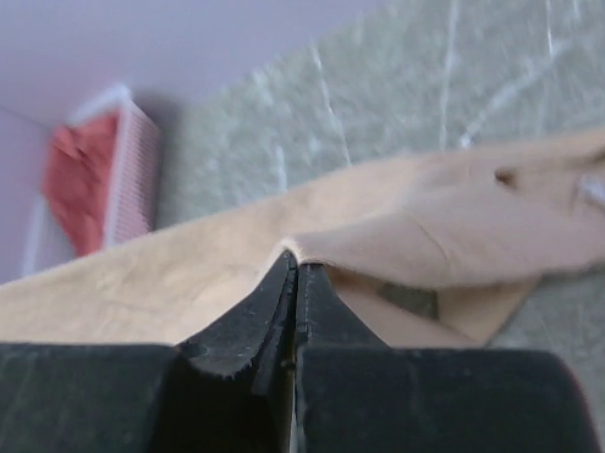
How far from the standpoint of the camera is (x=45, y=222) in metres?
0.932

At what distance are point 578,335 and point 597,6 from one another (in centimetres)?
34.3

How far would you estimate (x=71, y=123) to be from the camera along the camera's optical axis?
37.92 inches

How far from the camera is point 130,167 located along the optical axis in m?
0.823

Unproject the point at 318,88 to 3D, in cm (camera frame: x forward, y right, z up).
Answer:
(70.8, 2.4, 20.6)

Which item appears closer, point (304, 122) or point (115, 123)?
point (304, 122)

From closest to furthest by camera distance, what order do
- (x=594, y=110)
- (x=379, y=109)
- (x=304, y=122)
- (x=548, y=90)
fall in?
(x=594, y=110)
(x=548, y=90)
(x=379, y=109)
(x=304, y=122)

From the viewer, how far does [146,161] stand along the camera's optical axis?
869 mm

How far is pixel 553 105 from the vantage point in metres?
0.488

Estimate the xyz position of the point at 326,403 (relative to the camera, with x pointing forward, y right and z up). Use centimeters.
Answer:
(3.2, 0.2, -1.2)

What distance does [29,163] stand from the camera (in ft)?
3.123

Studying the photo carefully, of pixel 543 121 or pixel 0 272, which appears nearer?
pixel 543 121

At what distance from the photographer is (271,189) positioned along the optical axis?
0.708 metres

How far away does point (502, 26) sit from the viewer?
0.548 meters

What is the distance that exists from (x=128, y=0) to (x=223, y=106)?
0.742ft

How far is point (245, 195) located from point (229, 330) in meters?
0.660

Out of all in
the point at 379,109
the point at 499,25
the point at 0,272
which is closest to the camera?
the point at 499,25

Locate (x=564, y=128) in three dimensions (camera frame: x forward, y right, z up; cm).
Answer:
(47.5, 26.6, 9.9)

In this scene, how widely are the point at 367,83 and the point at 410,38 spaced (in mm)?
81

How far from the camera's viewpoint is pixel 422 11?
628 mm

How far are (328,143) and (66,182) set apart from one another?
58.6cm

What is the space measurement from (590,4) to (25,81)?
883 mm
